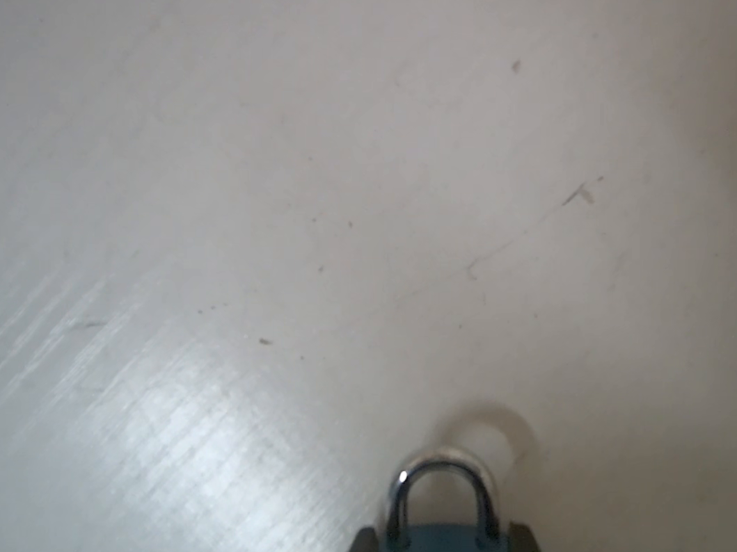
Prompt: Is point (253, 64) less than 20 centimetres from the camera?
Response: Yes

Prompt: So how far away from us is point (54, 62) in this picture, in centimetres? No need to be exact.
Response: It's 11 centimetres away.

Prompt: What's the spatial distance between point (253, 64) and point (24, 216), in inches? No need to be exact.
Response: 2 inches

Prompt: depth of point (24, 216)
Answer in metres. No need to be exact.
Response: Estimated at 0.12 metres.

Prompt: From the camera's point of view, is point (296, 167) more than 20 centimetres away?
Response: No

